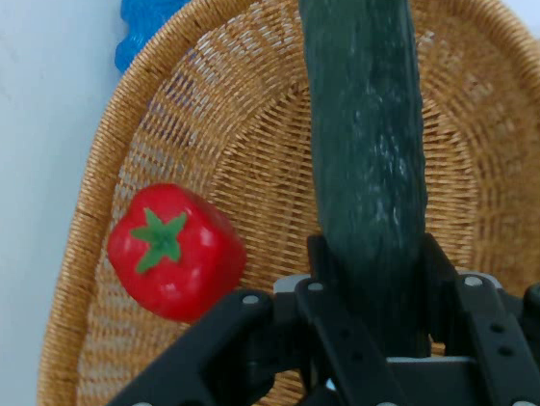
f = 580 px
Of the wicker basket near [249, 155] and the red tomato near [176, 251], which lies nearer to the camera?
Going with the red tomato.
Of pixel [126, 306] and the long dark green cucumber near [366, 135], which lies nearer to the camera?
Going with the long dark green cucumber near [366, 135].
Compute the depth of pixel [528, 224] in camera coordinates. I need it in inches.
The camera is 10.6 in from pixel [528, 224].
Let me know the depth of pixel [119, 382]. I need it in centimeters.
34.8 cm, roughly.
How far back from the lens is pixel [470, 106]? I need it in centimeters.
It's roughly 32.7 cm from the lens.
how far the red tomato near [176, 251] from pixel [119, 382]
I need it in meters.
That's roughly 0.096 m.
